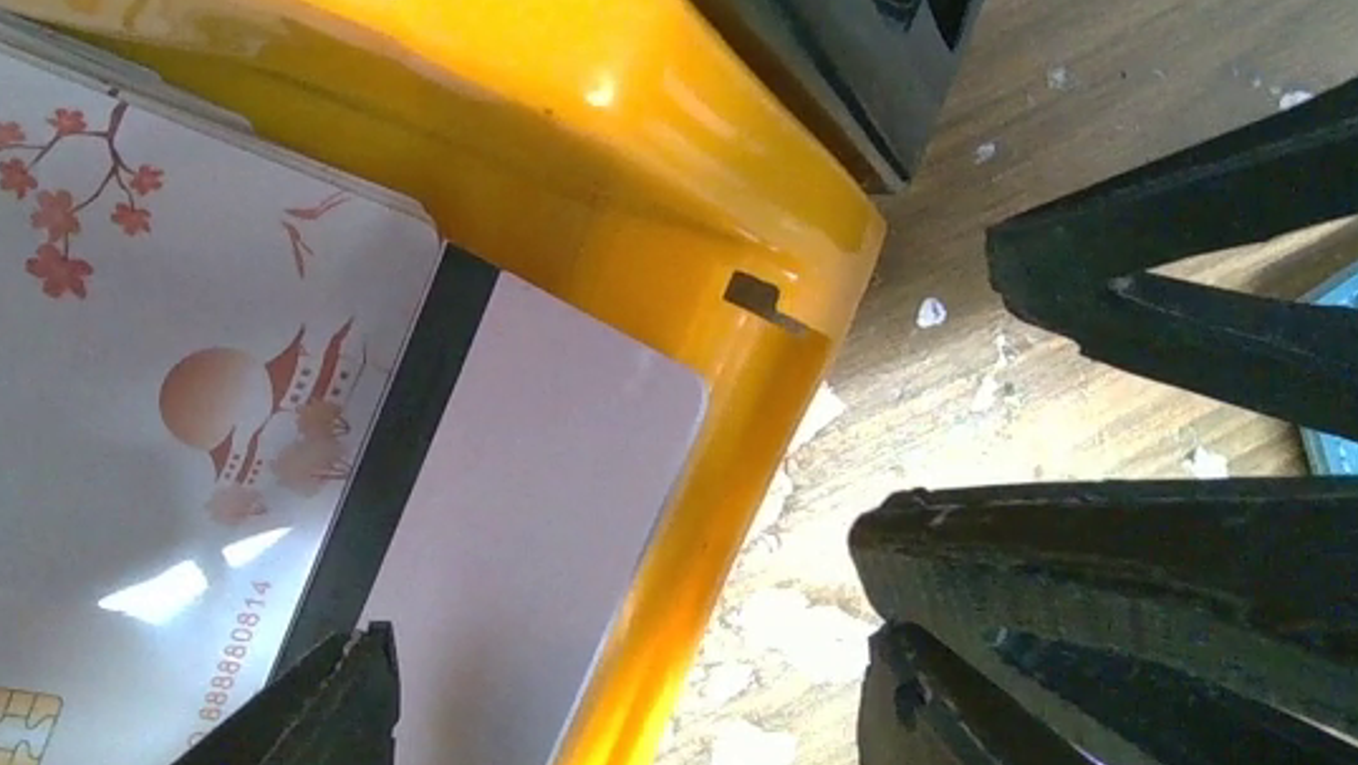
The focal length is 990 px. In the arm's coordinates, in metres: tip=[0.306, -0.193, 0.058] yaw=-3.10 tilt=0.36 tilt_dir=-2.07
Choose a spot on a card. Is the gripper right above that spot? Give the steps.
Card: pixel (122, 337)
Spot straight below the gripper: (611, 648)
Error right in the picture ≈ -0.052 m
Error up in the picture ≈ 0.032 m
Picture right, in the arm's axes = (cos(yaw), sin(yaw)) = (cos(-3.10), sin(-3.10)) = (-0.999, -0.042)
Picture up, in the arm's axes = (-sin(yaw), cos(yaw)) = (0.042, -0.999)
Move = error right × picture right + error up × picture up = -0.052 × (-0.999, -0.042) + 0.032 × (0.042, -0.999) = (0.053, -0.030) m
New position = tip + move = (0.306, -0.193) + (0.053, -0.030) = (0.359, -0.223) m
Distance to move = √(0.053² + (-0.030)²) = 0.061 m
Lined up (within 0.02 m)? 0.061 ≥ 0.02, so no
